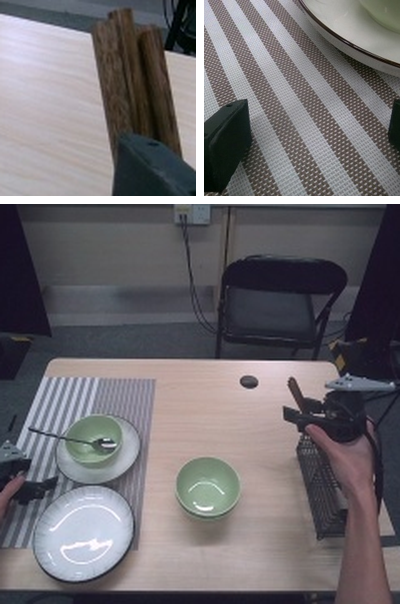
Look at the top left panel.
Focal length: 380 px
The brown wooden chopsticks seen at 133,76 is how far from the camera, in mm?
110 mm

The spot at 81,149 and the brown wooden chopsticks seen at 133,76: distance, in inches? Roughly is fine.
10 in

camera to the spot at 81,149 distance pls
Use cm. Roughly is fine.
36 cm

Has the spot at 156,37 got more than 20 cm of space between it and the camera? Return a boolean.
false

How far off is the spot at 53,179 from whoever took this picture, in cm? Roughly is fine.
33 cm

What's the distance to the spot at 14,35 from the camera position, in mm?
489 mm

